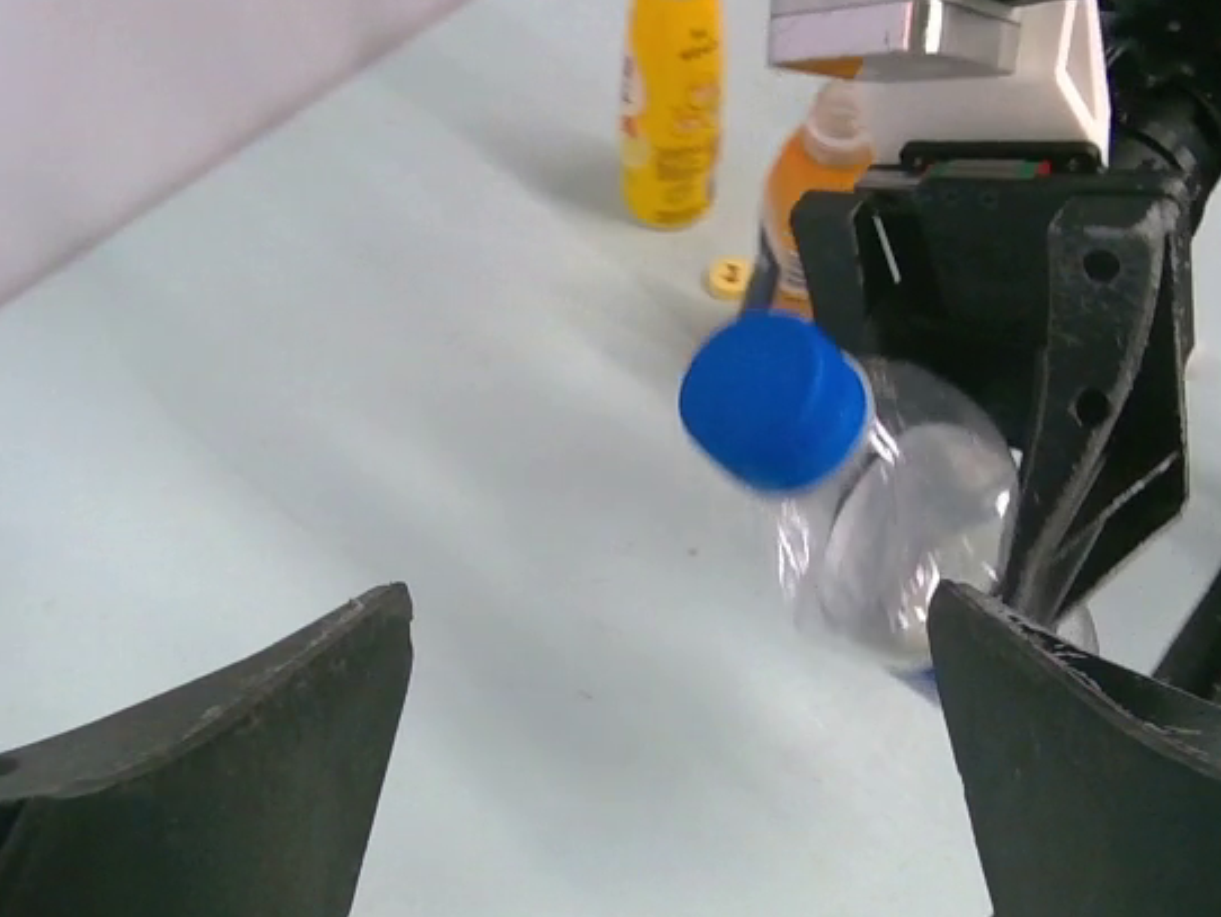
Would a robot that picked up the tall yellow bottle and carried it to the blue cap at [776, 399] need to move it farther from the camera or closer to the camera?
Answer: closer
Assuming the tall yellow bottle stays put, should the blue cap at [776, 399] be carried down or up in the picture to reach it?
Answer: up
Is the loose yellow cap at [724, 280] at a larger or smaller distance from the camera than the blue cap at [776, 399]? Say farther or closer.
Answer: farther
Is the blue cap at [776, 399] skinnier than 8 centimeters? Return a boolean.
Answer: true
